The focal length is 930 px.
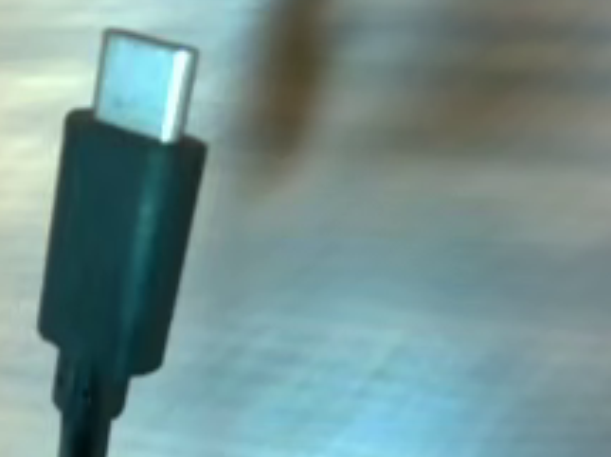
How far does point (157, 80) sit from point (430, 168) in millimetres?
64

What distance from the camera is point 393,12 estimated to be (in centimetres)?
13.1

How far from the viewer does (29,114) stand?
139mm

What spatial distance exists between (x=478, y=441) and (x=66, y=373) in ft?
0.263

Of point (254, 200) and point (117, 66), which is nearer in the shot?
point (117, 66)

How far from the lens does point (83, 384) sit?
0.281 feet

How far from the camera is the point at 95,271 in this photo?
0.084 m

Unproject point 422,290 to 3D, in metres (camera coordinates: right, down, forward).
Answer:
(0.016, 0.009, 0.142)

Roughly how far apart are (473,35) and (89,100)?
0.054 metres

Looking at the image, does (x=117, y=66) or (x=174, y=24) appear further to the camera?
(x=174, y=24)

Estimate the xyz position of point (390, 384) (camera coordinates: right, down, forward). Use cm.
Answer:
(1.2, 2.4, 14.7)

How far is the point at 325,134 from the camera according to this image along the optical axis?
13.6cm

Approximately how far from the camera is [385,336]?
0.474ft

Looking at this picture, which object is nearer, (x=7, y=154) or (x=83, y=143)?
(x=83, y=143)

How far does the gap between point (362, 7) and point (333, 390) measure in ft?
0.189

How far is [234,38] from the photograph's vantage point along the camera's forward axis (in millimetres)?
134

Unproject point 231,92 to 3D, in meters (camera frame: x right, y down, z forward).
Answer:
(-0.011, -0.020, 0.136)

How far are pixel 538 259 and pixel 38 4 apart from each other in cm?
8.0

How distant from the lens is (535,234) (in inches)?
5.43

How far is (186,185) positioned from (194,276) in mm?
63

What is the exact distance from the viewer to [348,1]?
0.131m
